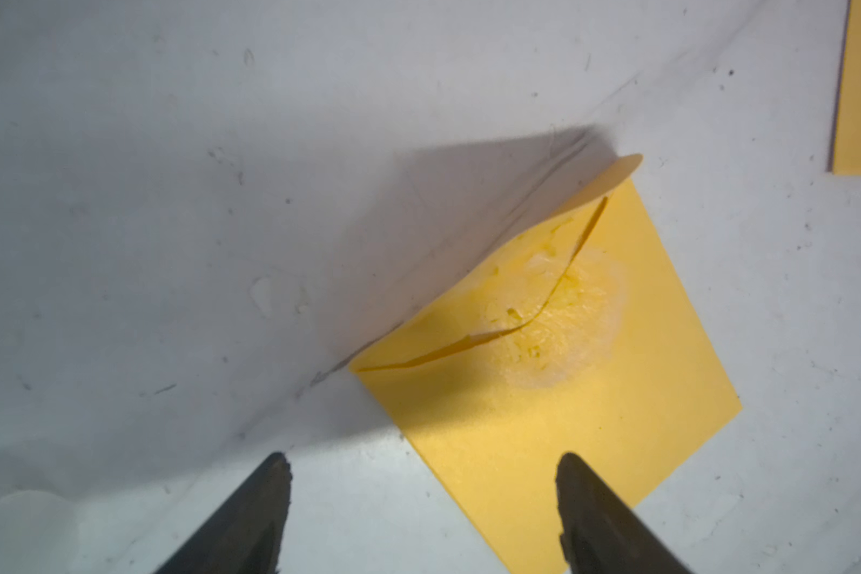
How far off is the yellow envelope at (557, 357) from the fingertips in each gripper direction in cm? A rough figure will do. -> right by 5 / up by 0 / forward by 4
